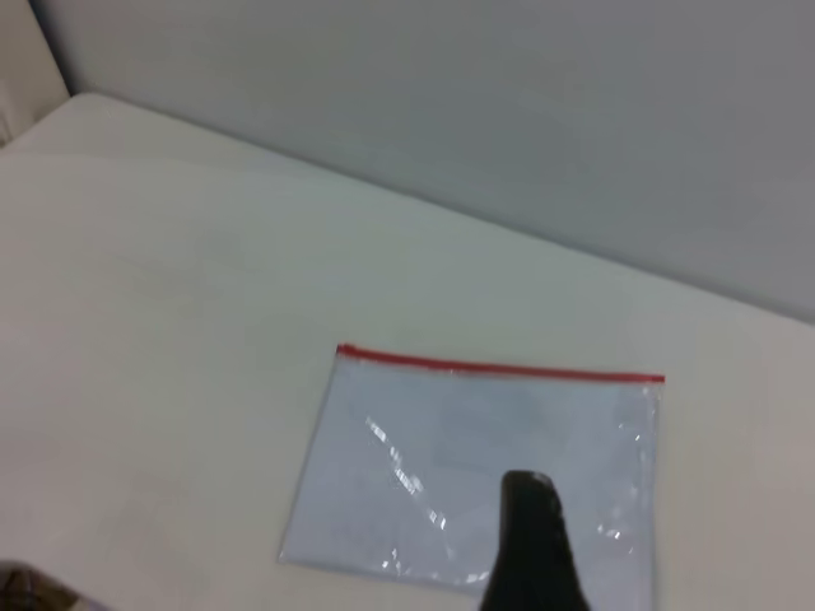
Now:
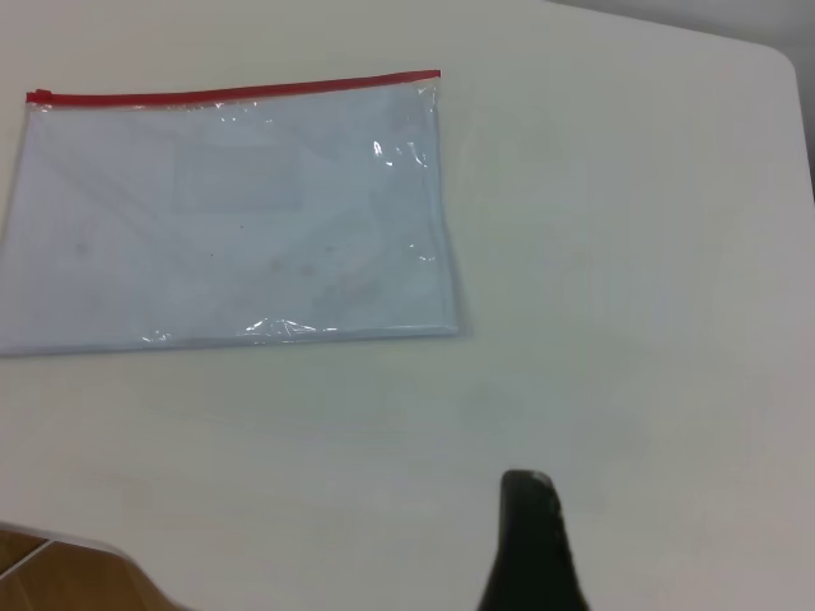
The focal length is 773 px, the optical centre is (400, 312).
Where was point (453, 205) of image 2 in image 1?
[664, 506]
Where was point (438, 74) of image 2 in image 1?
[663, 380]
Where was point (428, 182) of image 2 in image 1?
[644, 479]
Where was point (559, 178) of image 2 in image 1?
[766, 500]
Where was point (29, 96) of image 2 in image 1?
[339, 347]
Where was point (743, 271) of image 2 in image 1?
out of view
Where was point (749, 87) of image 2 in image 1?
out of view
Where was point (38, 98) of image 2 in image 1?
[345, 350]
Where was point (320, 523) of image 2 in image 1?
out of view
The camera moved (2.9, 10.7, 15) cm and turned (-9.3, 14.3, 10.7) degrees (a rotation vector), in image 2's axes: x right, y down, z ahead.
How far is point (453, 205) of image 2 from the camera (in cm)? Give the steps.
Same point in image 1: (664, 506)
Lens distortion: small
Without the rotation = (664, 506) rotated by (9.3, -14.3, -10.7) degrees = (476, 339)
Shift in y = 339 - 205 = 134 px
Pixels from centre = 339 - 312 = 27 px
Depth = (focal length × move down - pixels from centre × move ahead) / shift = (773 × 10.7 - 27 × 15) / 134 = (8271.1 - 405) / 134 = 7866.1 / 134 = 58.7 cm
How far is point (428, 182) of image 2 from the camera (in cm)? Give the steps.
Same point in image 1: (644, 479)
Lens distortion: small
Without the rotation = (644, 479) rotated by (9.3, -14.3, -10.7) degrees = (455, 319)
Shift in y = 319 - 182 = 137 px
Pixels from centre = 319 - 312 = 7 px
Depth = (focal length × move down - pixels from centre × move ahead) / shift = (773 × 10.7 - 7 × 15) / 137 = (8271.1 - 105) / 137 = 8166.1 / 137 = 59.6 cm
